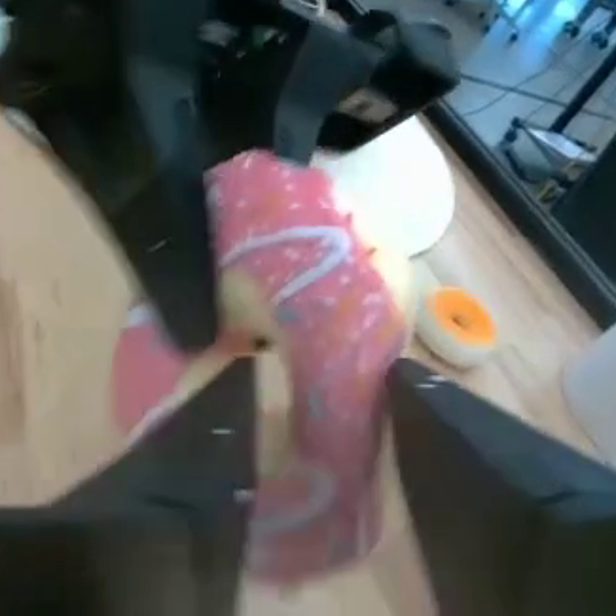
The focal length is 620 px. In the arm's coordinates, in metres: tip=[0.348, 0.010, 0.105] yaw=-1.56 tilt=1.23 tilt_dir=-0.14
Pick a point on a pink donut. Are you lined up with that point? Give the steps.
Pink donut: at (289, 245)
Where the gripper would land, going straight down: (334, 385)
Offset right in the picture ≈ -0.014 m
Offset up in the picture ≈ 0.020 m
Picture right, in the arm's axes = (cos(yaw), sin(yaw)) = (cos(-1.56), sin(-1.56)) = (0.011, -1.000)
Picture up, in the arm's axes = (-sin(yaw), cos(yaw)) = (1.000, 0.011)
Move = offset right × picture right + offset up × picture up = -0.014 × (0.011, -1.000) + 0.020 × (1.000, 0.011) = (0.020, 0.014) m
Goal = tip + move = (0.348, 0.010) + (0.020, 0.014) = (0.368, 0.024) m
Distance to move = √(0.020² + 0.014²) = 0.024 m
Lined up (within 0.02 m)? 0.024 ≥ 0.02, so no
